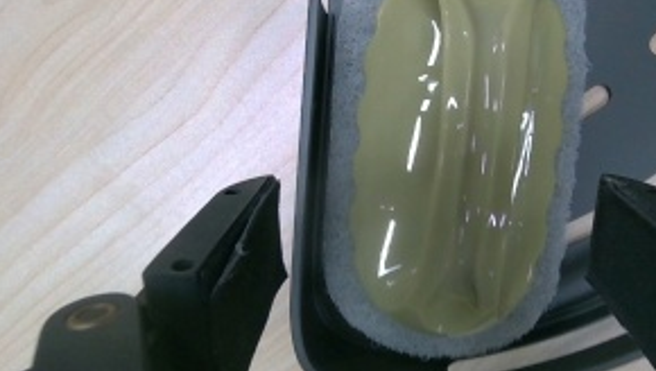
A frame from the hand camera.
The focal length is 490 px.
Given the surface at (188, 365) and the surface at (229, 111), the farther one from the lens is the surface at (229, 111).
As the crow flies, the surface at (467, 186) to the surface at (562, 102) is 41 mm.
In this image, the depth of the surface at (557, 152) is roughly 143 mm.
